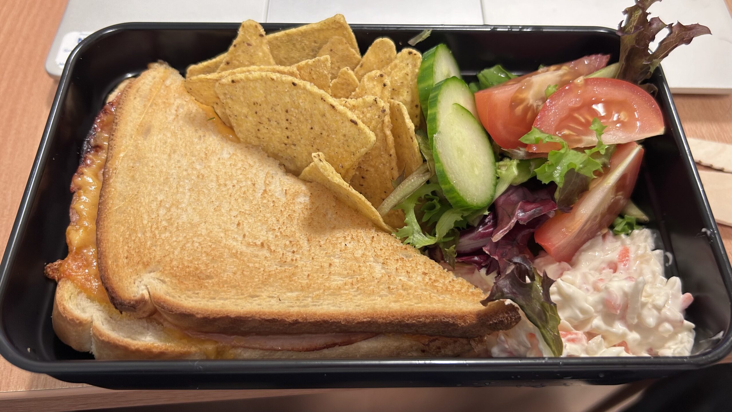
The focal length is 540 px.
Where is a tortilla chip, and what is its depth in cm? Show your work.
Pixel: (293, 120)
Edges: (216, 88), (367, 151)
Size in pixels = sqrt((367 - 216)**2 + (151 - 88)**2) = 164 px
Real size ~ 5.3 cm
Distance = focal length * real size / size in pixels = 540 * 5.3 / 164 = 17.5 cm
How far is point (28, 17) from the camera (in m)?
0.25
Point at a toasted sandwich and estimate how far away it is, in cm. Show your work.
Pixel: (236, 253)
Edges: (72, 188), (507, 327)
Size in pixels = sqrt((507 - 72)**2 + (327 - 188)**2) = 457 px
Real size ~ 14.3 cm
Distance = focal length * real size / size in pixels = 540 * 14.3 / 457 = 16.9 cm
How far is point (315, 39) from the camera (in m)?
0.20
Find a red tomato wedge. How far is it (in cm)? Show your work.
Pixel: (526, 98)
Edges: (484, 126), (605, 54)
Size in pixels = sqrt((605 - 484)**2 + (126 - 54)**2) = 141 px
Real size ~ 4.8 cm
Distance = focal length * real size / size in pixels = 540 * 4.8 / 141 = 18.4 cm
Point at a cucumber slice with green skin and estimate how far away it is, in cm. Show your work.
Pixel: (464, 159)
Edges: (452, 103), (474, 209)
Size in pixels = sqrt((474 - 452)**2 + (209 - 103)**2) = 108 px
Real size ~ 3.5 cm
Distance = focal length * real size / size in pixels = 540 * 3.5 / 108 = 17.5 cm
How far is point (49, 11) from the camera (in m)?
0.25
